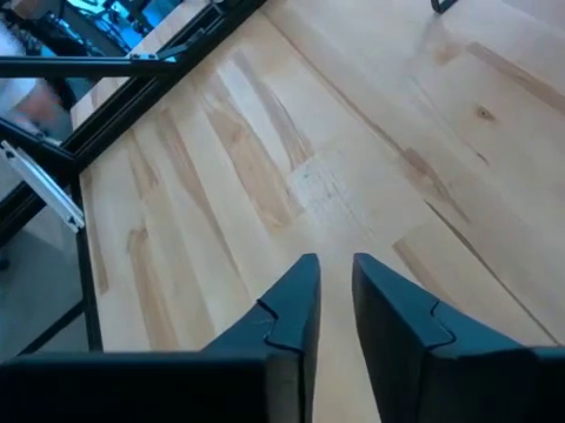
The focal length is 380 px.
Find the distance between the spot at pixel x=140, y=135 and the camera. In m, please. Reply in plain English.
Estimated at 0.571 metres.
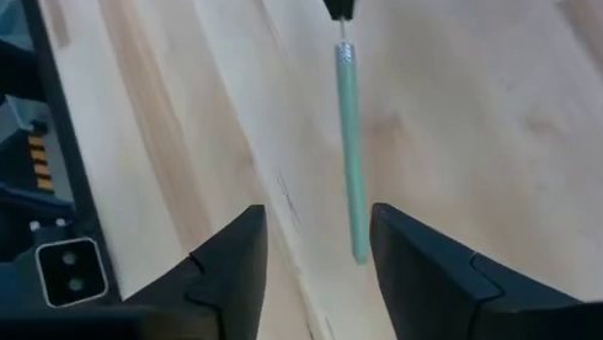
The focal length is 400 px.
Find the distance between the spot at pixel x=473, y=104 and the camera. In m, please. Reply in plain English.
Estimated at 0.203 metres.
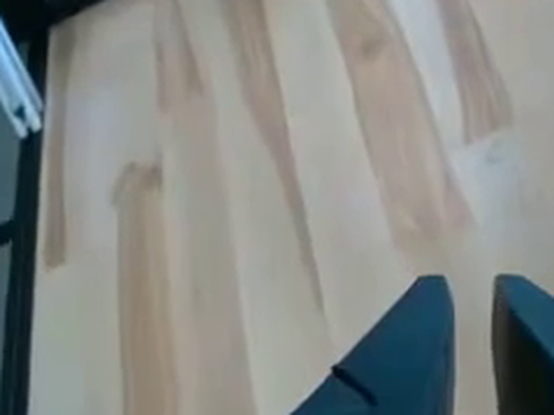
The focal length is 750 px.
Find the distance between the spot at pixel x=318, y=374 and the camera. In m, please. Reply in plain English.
Estimated at 0.379 metres.
